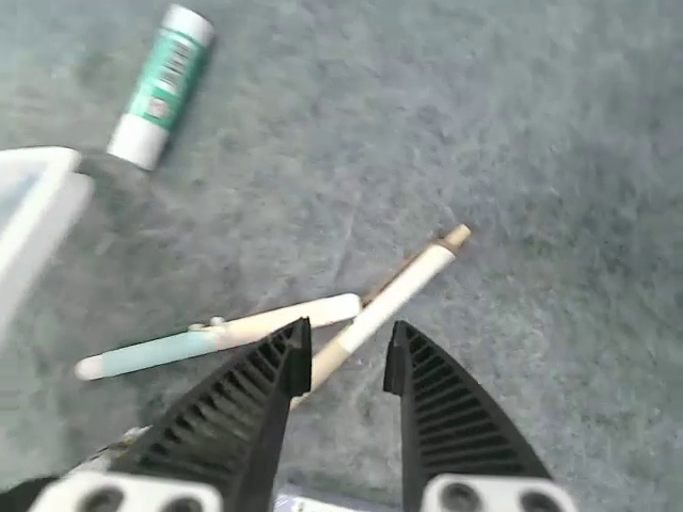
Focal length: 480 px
(1) What distance is the cream pen at pixel 411,278 from the camera at?
Solution: 0.218 m.
(2) What distance is the surface at 651,213 from the camera at?
Solution: 0.212 m.
(3) What distance is the surface at 288,363 from the camera at?
Solution: 0.117 m.
(4) What distance is the surface at 319,185 from the camera at?
Solution: 0.238 m.
(5) What distance is the teal pen at pixel 203,342 from the camera at?
Solution: 0.229 m.
(6) What distance is the surface at 636,93 from the camera at?
Solution: 0.219 m.
(7) how about the surface at 334,448, is it farther than 0.42 m from the camera
Solution: No.
(8) Is the surface at 591,341 at less than 0.51 m from the camera?
Solution: Yes.
